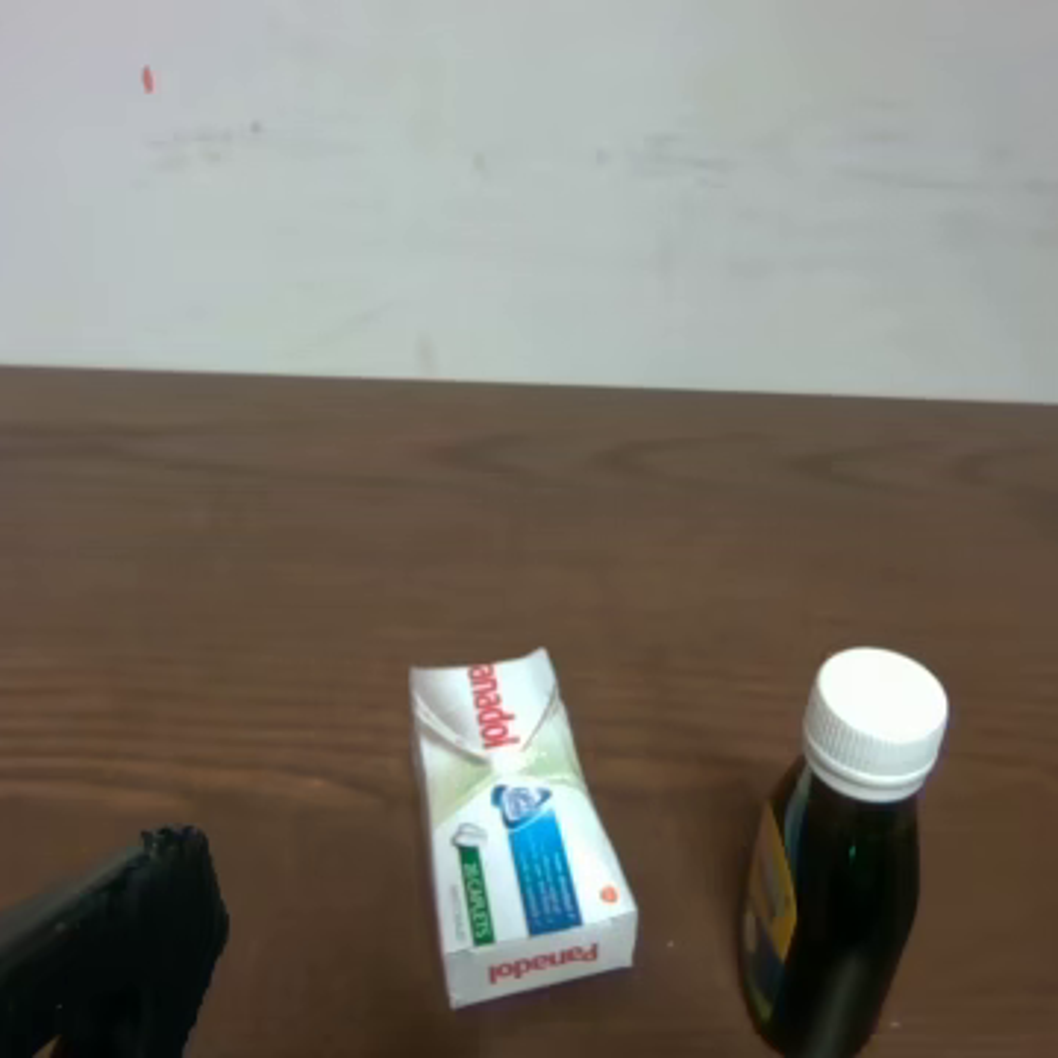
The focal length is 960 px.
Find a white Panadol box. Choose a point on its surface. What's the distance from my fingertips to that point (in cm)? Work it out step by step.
Where the fingertips would meet: pixel (641, 869), depth ≈ 9.5 cm
White Panadol box: pixel (536, 909), depth ≈ 24.8 cm
Forward = object depth - fingertip depth = 24.8 - 9.5 = 15.3 cm
Right of the fingertips ≈ -2.9 cm
Down from the fingertips ≈ 6.5 cm
Straight-line distance = sqrt(forward^2 + right^2 + down^2) = sqrt(15.3^2 + (-2.9)^2 + 6.5^2) = 16.9 cm
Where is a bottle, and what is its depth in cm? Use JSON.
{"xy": [830, 897], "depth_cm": 22.0}
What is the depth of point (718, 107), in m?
0.53
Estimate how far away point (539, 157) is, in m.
0.54
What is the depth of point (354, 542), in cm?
44.6
